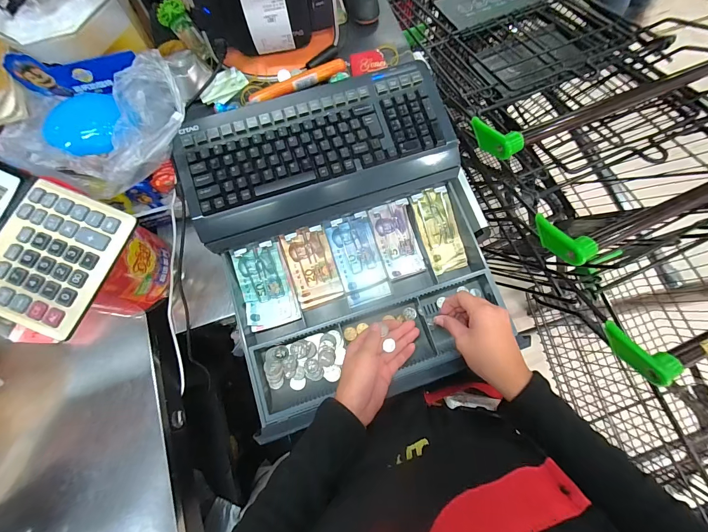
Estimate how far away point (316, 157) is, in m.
0.453
